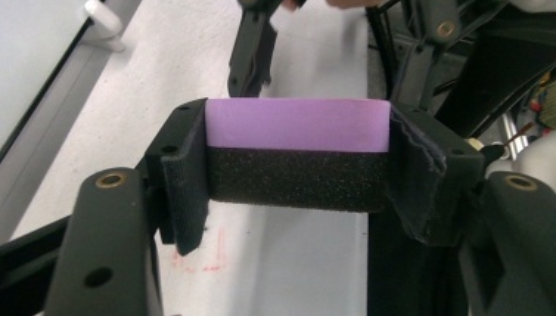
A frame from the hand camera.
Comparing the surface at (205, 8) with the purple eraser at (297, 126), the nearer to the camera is the purple eraser at (297, 126).
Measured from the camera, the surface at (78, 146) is nineteen centimetres away.
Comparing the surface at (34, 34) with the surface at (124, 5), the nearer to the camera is the surface at (34, 34).
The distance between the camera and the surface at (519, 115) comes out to one hundred six centimetres.
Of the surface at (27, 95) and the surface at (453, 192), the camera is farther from the surface at (27, 95).
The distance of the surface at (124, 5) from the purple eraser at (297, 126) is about twenty-two centimetres.
